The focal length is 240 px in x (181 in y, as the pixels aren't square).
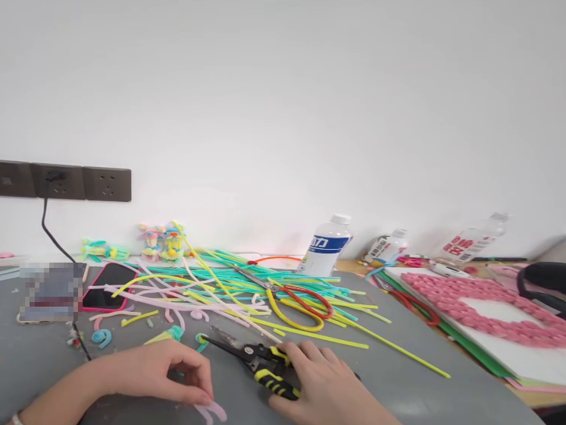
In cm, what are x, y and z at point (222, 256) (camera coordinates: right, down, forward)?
(-13.0, 13.4, 52.4)

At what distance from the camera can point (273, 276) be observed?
511 millimetres

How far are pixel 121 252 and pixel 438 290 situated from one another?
2.260 ft

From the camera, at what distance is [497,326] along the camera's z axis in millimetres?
574

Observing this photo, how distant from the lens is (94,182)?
1.142ft

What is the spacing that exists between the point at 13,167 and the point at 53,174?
0.070 m

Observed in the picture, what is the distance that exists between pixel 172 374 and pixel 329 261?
374 mm

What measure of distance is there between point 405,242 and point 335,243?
28.8 centimetres

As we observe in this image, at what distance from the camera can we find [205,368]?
0.752 feet

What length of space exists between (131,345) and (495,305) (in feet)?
2.362

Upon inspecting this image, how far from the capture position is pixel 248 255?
0.614 metres

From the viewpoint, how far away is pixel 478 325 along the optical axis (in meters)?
0.558

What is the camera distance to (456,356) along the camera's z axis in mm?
485

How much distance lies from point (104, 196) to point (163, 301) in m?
0.280

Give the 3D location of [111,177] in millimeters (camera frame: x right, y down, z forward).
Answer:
(-296, -89, 357)

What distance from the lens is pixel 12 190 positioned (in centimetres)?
28.4

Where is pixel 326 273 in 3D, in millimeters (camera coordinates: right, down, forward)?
(79, 165, 533)

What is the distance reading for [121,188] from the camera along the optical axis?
0.376 m

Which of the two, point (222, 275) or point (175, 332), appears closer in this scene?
point (175, 332)
